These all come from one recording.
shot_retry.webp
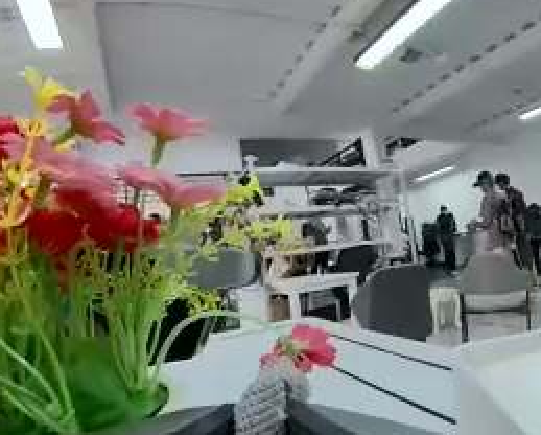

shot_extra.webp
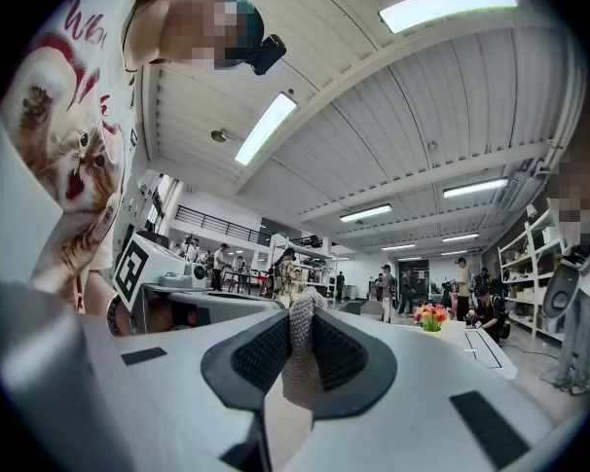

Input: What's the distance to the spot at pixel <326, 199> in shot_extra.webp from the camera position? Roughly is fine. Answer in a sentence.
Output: I'd say 3.4 m.
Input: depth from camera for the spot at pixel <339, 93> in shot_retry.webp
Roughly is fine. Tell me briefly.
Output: Somewhere near 3.9 m.
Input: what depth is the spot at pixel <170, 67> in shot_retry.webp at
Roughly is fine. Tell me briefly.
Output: Estimated at 3.0 m.
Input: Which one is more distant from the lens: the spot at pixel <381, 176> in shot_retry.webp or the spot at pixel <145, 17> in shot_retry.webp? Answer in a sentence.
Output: My answer is the spot at pixel <381, 176> in shot_retry.webp.
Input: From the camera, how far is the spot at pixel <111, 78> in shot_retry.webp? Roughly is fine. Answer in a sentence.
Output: That's 2.9 m.
